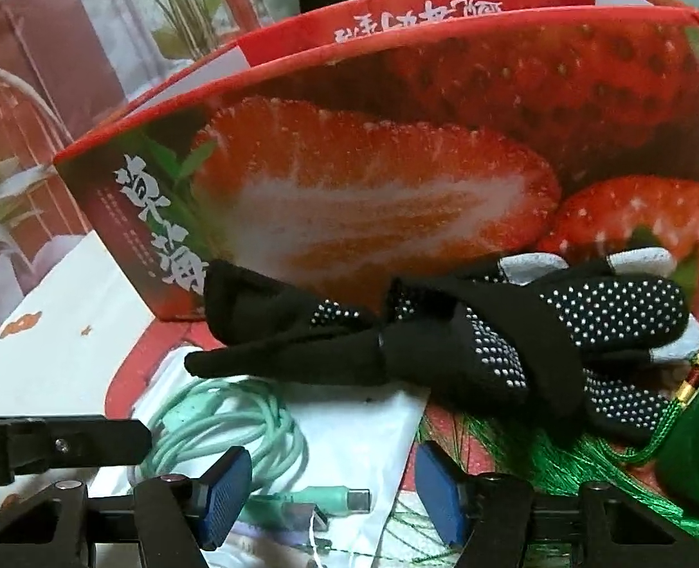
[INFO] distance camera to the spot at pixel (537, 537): 84 millimetres
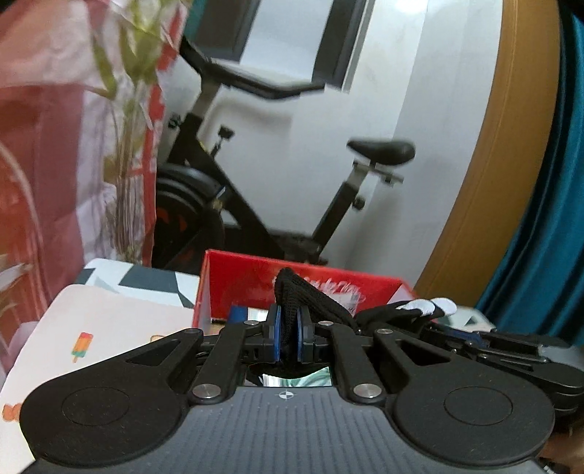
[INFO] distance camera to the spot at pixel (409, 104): 975 millimetres
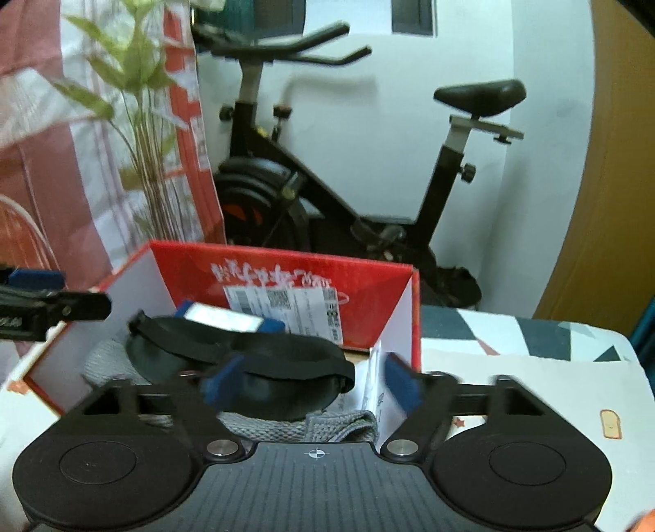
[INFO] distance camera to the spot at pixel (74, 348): 220 millimetres
